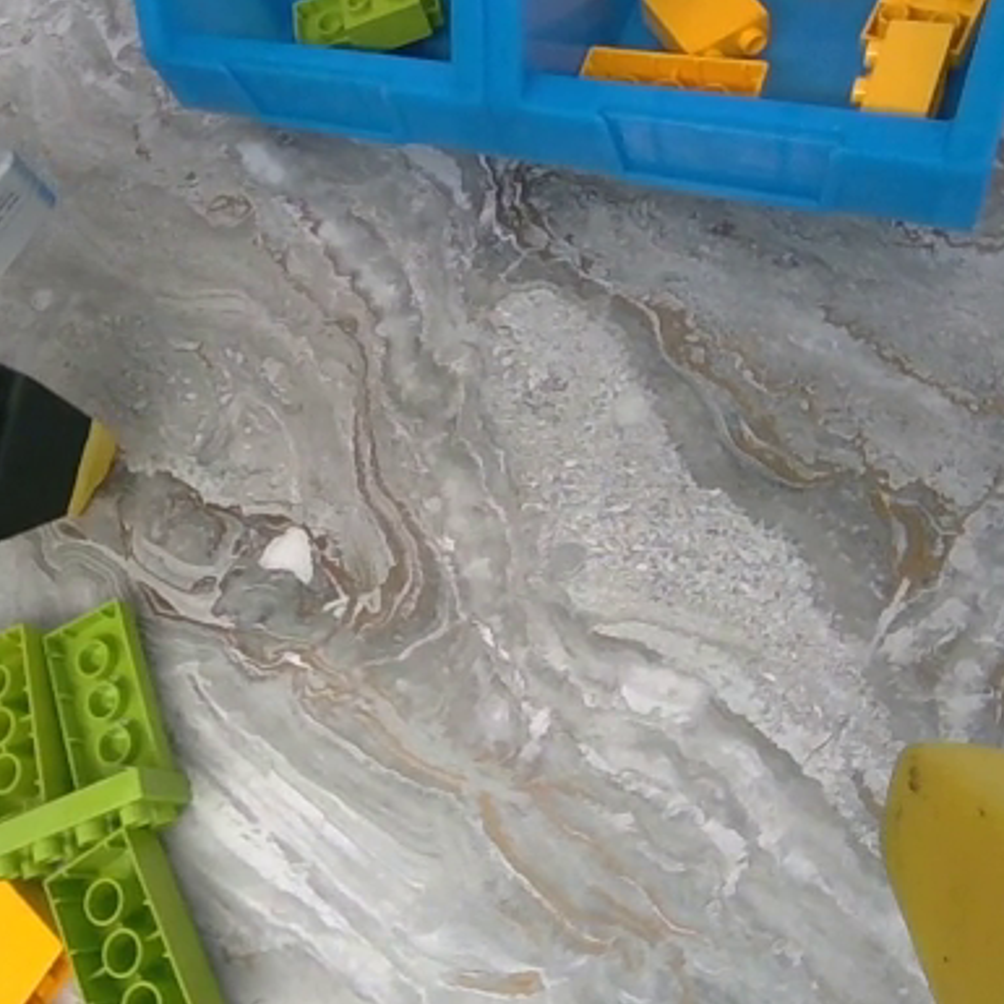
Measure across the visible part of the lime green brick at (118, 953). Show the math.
True span: about 3.7 cm
Endpoints: (74, 972), (192, 924)
Span in the image = sqrt((192 - 74)^2 + (972 - 924)^2) = 127 px
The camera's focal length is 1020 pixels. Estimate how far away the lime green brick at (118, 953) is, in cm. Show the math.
Distance from the camera = focal length * true span / span in the image = 1020 * 3.7 / 127 = 29.7 cm
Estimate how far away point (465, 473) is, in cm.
35.0
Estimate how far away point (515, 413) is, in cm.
35.3
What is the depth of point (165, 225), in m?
0.444
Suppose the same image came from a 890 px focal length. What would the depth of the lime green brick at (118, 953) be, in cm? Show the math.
Distance from the camera = focal length * true span / span in the image = 890 * 3.7 / 127 = 25.9 cm
